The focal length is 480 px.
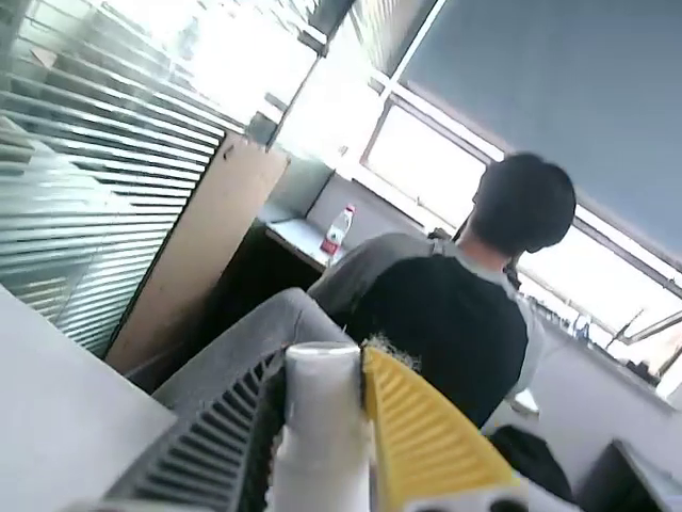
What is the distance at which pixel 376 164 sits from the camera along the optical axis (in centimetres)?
202.6

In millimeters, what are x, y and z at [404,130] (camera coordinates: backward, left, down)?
(-1971, -288, -508)

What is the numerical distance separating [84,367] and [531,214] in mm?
640

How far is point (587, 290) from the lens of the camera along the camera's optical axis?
2.045m

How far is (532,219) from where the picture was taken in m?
0.753

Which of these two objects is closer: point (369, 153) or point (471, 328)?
point (471, 328)

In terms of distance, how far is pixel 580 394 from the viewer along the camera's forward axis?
216.9cm

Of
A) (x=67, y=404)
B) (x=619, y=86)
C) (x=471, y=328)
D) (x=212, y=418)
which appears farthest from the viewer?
(x=619, y=86)

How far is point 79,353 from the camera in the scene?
1.589ft

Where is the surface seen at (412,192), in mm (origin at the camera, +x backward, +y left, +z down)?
(-2031, -333, -263)

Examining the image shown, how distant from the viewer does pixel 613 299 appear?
2.033m

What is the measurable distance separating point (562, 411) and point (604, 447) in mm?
253

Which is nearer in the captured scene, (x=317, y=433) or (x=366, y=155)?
(x=317, y=433)

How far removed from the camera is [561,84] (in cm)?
177.2

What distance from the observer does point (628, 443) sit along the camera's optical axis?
7.096 ft

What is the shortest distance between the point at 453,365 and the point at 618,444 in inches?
74.53

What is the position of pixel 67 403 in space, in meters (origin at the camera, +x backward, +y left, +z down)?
(-0.432, 0.237, 0.132)

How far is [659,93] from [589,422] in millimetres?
1413

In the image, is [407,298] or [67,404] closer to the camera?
[67,404]

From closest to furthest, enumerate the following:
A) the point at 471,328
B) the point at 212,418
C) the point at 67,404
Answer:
the point at 212,418 < the point at 67,404 < the point at 471,328

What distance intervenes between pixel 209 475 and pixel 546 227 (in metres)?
0.765

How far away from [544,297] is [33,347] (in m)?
2.018

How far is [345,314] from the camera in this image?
788mm
